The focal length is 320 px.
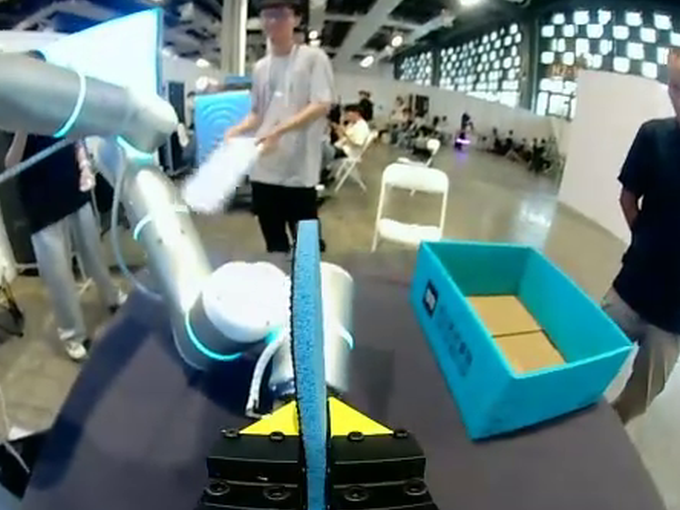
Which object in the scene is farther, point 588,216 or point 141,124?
point 588,216

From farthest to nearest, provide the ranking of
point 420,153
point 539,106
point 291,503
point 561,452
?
point 539,106 > point 420,153 > point 561,452 > point 291,503

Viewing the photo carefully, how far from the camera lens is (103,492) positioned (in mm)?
241

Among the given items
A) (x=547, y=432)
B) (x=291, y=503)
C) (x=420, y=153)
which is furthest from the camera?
(x=420, y=153)

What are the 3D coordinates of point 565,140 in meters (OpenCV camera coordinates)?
(4.802, -2.525, 5.304)

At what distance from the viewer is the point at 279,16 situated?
1.105 metres

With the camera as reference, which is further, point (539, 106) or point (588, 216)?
point (539, 106)

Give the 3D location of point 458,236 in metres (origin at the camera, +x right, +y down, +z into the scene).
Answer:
(1.231, -0.204, 3.190)

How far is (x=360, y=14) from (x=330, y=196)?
5.463m

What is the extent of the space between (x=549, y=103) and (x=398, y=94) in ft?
11.389

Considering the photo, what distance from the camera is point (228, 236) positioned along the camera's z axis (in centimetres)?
285.8

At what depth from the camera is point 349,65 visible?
6.769 m

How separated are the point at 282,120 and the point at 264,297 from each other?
3.915 ft

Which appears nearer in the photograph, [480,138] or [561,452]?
[561,452]

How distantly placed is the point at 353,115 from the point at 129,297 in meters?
3.620

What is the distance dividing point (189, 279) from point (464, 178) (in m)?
5.674

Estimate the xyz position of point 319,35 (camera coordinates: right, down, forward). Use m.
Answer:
(-0.392, -5.240, 6.394)

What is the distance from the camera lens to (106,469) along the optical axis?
27.2 cm

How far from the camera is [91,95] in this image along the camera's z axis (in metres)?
0.302

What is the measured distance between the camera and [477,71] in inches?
244.04

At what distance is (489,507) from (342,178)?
13.075 feet

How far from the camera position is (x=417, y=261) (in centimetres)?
64.7

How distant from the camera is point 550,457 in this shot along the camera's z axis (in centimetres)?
33.6
